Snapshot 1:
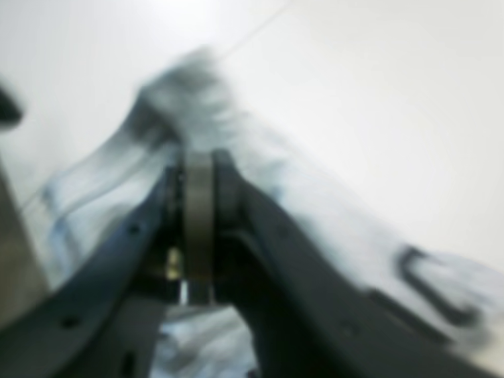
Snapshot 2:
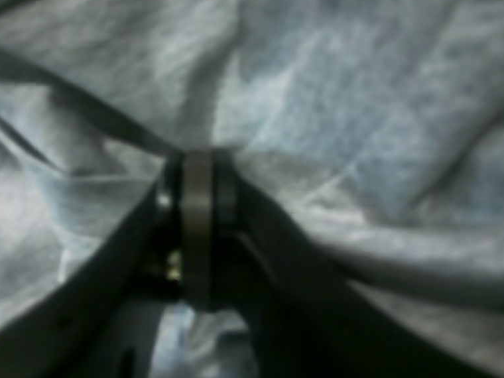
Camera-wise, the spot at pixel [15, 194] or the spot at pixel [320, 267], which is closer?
spot at pixel [320, 267]
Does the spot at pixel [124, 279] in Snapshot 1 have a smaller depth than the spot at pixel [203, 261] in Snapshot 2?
Yes
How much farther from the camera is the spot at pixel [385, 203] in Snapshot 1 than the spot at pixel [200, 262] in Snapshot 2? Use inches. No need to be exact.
5
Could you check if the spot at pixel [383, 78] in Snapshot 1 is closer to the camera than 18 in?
Yes
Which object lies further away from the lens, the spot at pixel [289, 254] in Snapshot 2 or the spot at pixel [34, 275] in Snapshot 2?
spot at pixel [34, 275] in Snapshot 2
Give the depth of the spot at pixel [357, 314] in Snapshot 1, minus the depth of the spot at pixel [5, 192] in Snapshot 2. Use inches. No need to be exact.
-2
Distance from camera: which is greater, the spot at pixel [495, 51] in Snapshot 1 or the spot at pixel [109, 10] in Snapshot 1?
spot at pixel [109, 10] in Snapshot 1
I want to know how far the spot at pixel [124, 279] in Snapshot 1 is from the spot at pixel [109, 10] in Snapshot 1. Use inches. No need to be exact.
14
